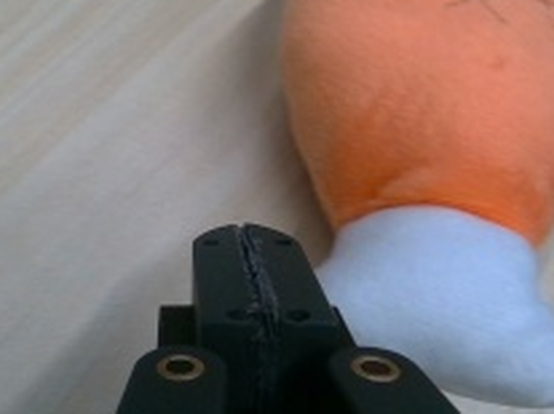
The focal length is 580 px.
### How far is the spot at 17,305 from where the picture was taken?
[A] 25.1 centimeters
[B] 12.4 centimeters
B

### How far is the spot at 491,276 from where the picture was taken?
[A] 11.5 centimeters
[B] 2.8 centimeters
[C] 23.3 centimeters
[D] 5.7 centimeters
A

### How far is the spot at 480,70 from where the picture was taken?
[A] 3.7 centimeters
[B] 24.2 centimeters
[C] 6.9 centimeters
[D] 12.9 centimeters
D

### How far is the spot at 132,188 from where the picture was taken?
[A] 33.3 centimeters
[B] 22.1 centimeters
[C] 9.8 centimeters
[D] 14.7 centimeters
D

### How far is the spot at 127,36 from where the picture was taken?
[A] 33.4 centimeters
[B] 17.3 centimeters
B

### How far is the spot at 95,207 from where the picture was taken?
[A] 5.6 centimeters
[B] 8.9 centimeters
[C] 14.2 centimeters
C

